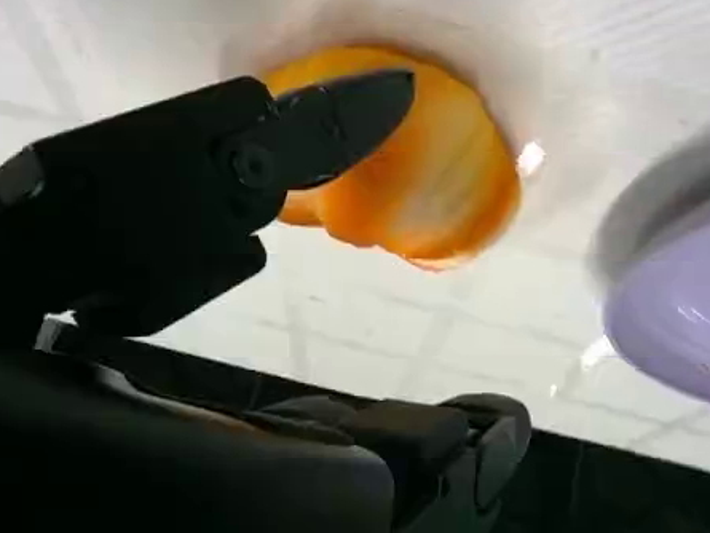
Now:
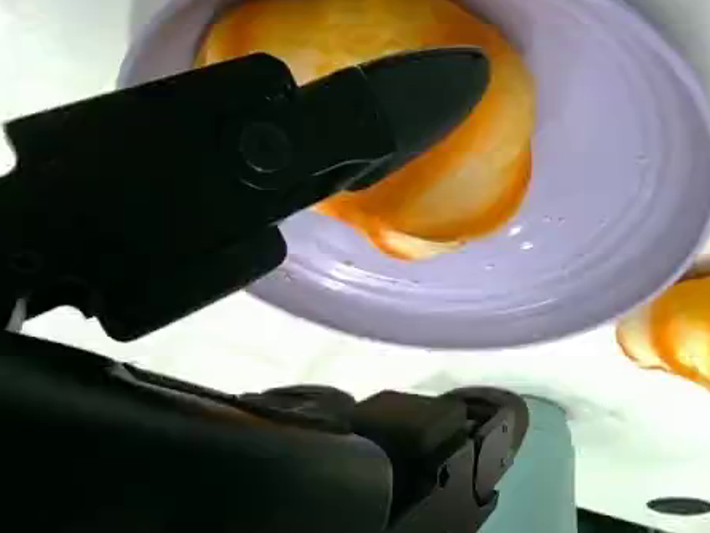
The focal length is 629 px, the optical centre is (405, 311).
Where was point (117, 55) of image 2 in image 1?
[596, 221]
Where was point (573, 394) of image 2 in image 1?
out of view
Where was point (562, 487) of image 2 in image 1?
out of view
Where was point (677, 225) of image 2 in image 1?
out of view
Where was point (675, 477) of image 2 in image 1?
out of view
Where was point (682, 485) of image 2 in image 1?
out of view
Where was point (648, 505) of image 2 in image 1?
out of view
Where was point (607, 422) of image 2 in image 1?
out of view
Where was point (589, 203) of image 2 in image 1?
out of view
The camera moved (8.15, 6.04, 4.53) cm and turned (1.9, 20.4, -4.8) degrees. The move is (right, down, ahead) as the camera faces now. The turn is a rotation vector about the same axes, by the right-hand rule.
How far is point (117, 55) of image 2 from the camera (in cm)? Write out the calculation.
Match in image 1: (596, 221)
Lens distortion: small
Without the rotation = (596, 221) rotated by (-1.9, -20.4, 4.8) degrees = (372, 252)
Disparity in x = 372 − 117 = 255 px
Pixels from centre = 372 − 405 = -33 px
Depth = (focal length × move right − pixels from centre × move ahead) ÷ disparity = (629 × 8.15 − (-33) × 4.53) ÷ 255 = (5126.35 − (-149.49)) ÷ 255 = 5275.84 ÷ 255 = 20.7 cm
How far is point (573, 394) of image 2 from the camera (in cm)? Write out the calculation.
Match in image 1: out of view, so can't triangulate
Estimated depth ≈ 37.9 cm
